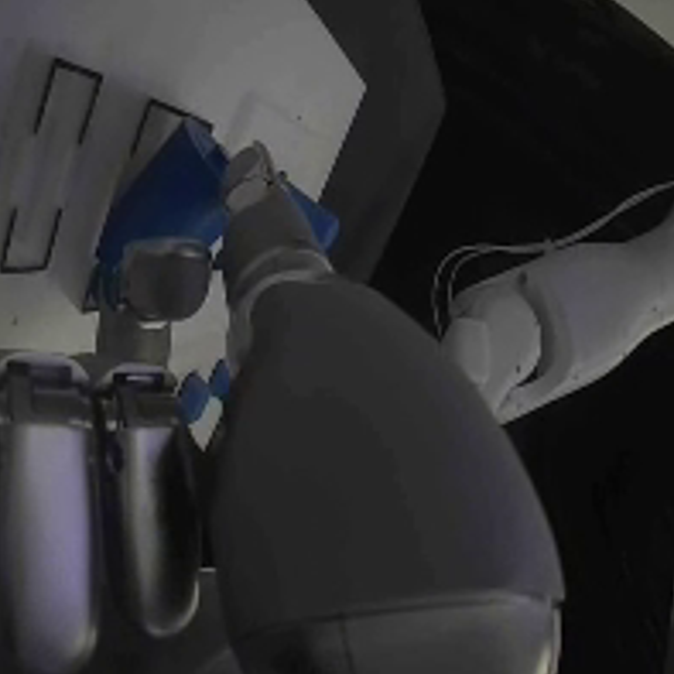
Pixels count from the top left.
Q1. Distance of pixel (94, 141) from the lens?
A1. About 13 cm.

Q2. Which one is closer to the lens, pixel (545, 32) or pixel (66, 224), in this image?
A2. The closer one is pixel (66, 224).

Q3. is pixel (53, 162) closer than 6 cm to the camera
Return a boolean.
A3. false

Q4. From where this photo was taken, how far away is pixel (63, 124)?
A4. Depth: 11 cm.

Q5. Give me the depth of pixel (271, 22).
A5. Somewhere near 20 cm.

